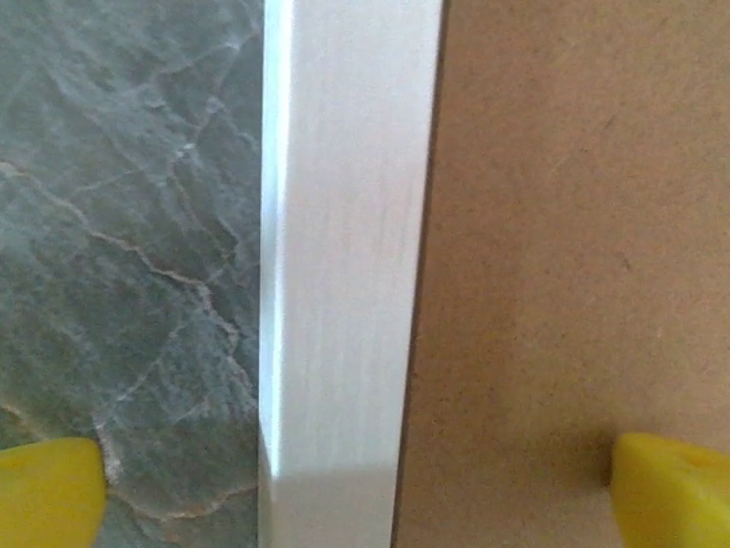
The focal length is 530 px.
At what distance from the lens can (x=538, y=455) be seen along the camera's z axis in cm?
10.5

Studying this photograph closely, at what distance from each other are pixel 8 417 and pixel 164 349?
0.089ft

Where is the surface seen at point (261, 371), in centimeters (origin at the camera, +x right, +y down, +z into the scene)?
(-1.8, 1.6, 8.9)

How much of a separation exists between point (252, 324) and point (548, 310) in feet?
0.175

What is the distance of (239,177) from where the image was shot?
0.273ft

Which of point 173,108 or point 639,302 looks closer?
point 173,108

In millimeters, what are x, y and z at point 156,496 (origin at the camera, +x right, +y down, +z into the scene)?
(-39, 41, 96)

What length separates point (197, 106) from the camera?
0.078m

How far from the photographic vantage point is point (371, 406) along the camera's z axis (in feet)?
0.243

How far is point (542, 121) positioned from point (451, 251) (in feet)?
0.095

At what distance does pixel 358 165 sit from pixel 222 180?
2.9 cm

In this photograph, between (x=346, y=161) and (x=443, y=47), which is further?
(x=443, y=47)

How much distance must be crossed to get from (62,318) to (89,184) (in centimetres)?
2.2

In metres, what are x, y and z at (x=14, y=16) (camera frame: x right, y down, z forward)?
(-0.048, -0.035, 0.069)

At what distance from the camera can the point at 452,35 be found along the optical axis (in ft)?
0.278

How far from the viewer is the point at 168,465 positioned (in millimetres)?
95

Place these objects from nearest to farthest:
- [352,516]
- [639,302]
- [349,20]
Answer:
[349,20] < [352,516] < [639,302]

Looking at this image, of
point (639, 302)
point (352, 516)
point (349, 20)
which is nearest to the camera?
point (349, 20)

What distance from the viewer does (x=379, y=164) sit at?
2.53 inches

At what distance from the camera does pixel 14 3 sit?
0.225 feet

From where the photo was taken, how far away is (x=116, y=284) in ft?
0.272

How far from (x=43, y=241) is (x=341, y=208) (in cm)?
4.8

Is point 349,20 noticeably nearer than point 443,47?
Yes
